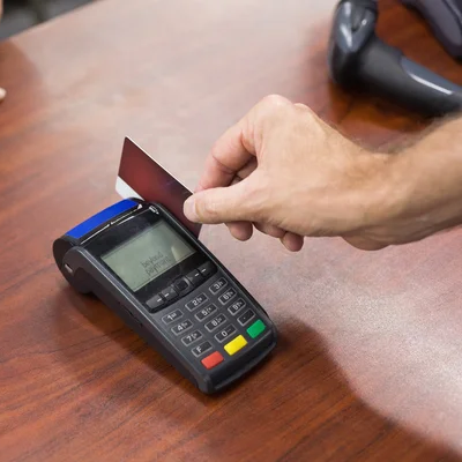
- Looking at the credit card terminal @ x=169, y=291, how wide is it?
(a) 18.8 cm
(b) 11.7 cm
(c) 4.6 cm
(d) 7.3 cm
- (d) 7.3 cm
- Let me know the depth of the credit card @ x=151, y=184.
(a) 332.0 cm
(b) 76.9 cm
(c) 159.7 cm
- (b) 76.9 cm
